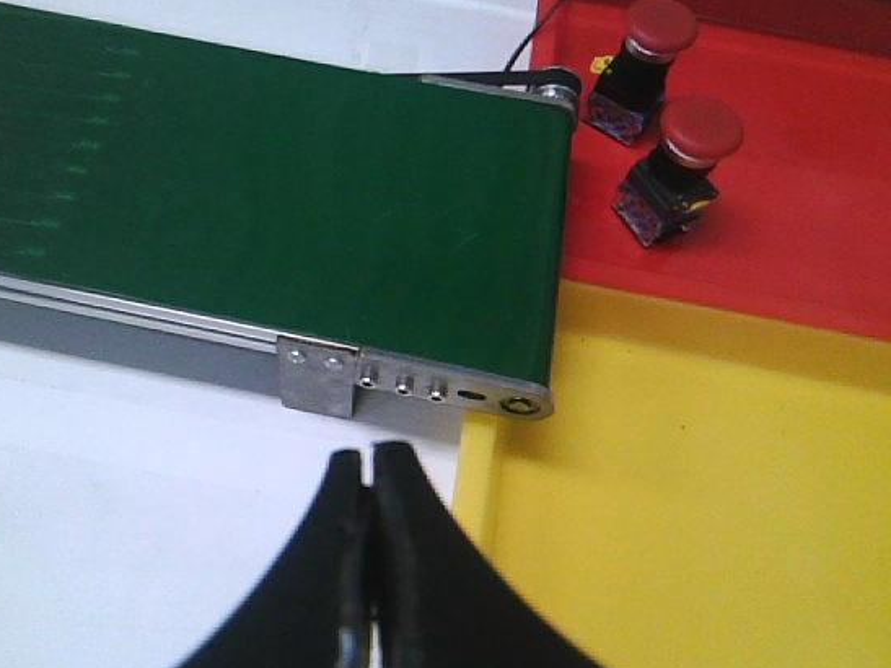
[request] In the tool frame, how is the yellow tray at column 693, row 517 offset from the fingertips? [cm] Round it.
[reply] 14cm right, 15cm down and 20cm forward
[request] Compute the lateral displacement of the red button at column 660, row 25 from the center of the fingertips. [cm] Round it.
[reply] 15cm right
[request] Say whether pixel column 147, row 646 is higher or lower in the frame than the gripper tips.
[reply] lower
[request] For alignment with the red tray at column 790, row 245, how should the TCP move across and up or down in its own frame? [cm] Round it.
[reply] 23cm right and 6cm down
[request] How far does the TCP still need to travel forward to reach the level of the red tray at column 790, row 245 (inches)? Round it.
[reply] 13in
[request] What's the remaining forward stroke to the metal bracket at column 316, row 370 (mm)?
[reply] 204mm
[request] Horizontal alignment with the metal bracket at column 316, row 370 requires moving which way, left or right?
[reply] left
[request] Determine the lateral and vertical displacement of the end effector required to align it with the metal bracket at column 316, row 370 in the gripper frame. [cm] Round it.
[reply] 2cm left and 8cm down
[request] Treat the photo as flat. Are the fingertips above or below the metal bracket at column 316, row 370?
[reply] below
